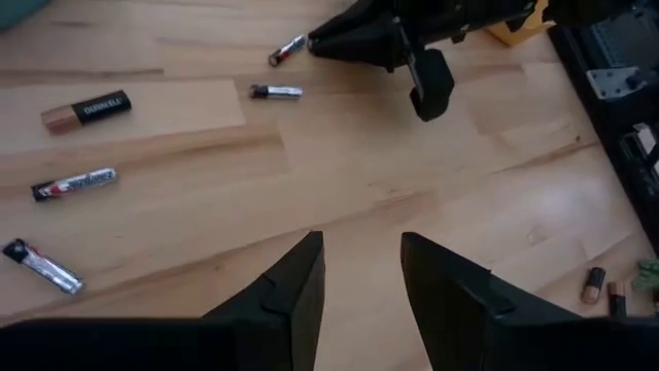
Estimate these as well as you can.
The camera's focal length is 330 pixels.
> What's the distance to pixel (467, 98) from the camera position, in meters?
It's roughly 0.399 meters from the lens.
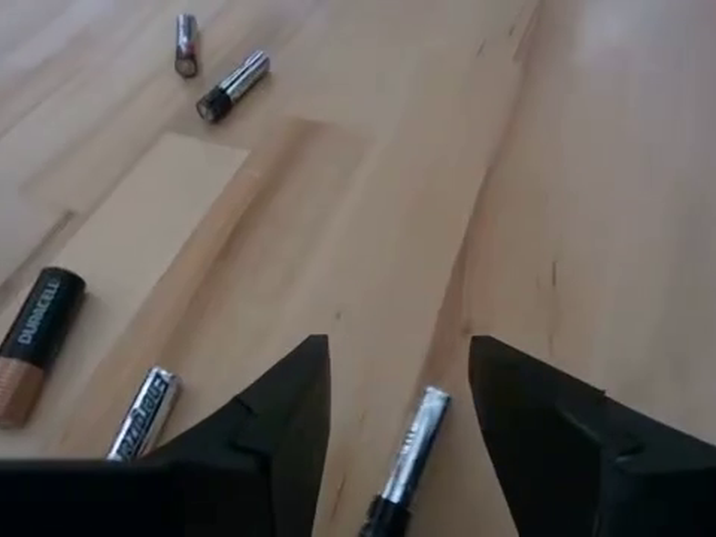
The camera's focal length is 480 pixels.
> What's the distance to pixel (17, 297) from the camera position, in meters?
It's roughly 0.163 meters from the lens.
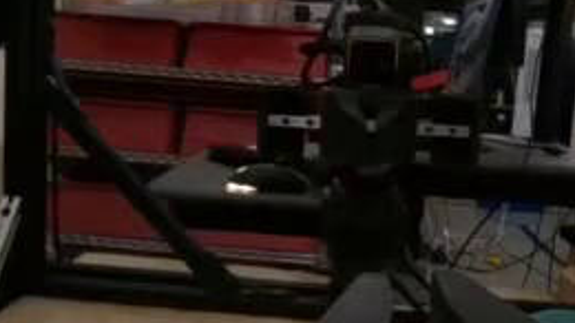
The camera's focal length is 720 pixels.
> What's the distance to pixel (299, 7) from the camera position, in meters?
It's roughly 2.736 meters from the lens.
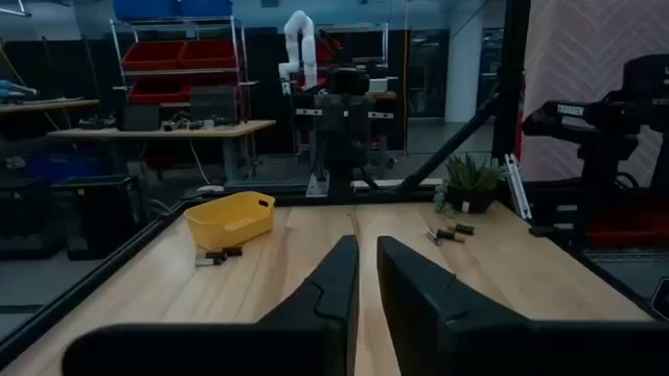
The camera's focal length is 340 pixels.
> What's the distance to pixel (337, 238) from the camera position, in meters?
It's roughly 0.616 meters from the lens.
